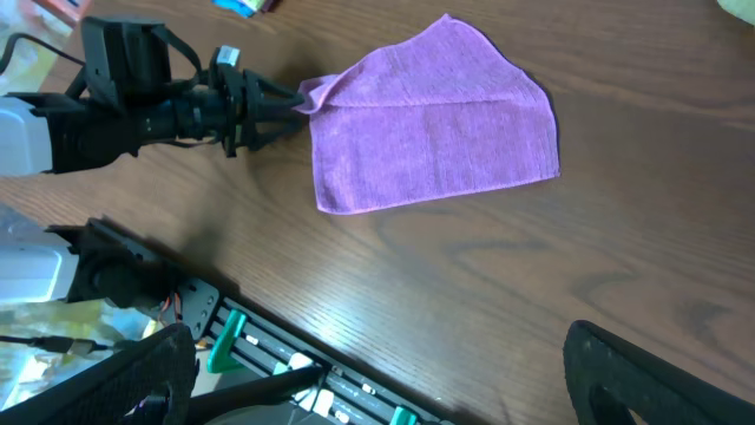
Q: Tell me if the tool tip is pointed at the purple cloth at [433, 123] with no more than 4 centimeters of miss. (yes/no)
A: no
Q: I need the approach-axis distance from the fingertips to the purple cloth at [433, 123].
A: Roughly 16.2 inches ahead of the tips.
